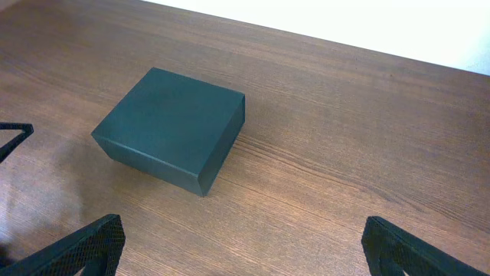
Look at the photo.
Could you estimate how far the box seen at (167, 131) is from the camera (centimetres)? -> 40.9 centimetres
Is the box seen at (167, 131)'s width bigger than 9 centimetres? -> yes
